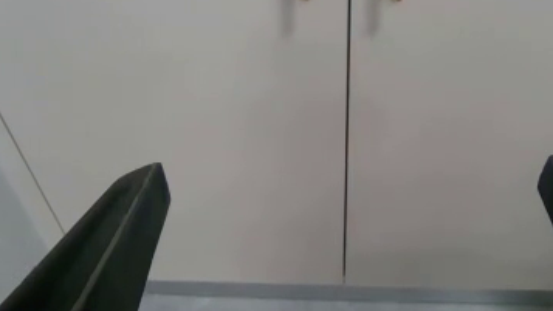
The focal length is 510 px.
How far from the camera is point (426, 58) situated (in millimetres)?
483

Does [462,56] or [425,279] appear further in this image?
[425,279]

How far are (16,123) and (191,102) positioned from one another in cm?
20.8

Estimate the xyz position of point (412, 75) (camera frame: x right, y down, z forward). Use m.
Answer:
(0.135, -0.079, 0.497)

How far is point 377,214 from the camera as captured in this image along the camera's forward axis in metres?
0.626

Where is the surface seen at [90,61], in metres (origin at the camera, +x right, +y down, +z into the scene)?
(-0.184, -0.093, 0.533)

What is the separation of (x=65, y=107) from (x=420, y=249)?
1.523 ft

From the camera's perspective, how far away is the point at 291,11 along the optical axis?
47.1cm

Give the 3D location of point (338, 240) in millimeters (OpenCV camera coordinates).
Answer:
(83, 113, 664)

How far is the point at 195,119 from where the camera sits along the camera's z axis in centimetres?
56.4

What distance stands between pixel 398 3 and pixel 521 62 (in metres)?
0.134

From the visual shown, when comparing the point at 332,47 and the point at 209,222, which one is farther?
the point at 209,222

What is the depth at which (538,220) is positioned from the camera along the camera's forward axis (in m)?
0.601

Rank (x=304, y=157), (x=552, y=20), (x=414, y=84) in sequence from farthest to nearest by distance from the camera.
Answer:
(x=304, y=157) → (x=414, y=84) → (x=552, y=20)

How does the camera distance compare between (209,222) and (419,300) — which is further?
(419,300)

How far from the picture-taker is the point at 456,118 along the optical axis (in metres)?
0.522

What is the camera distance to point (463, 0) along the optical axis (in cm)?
44.4

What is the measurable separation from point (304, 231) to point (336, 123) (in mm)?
179

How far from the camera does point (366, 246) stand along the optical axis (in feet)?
2.188

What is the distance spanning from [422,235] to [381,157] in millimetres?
146

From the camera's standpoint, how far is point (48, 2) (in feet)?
1.630

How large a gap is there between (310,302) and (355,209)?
26.9cm

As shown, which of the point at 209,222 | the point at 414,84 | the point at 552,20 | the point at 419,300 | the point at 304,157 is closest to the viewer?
the point at 552,20
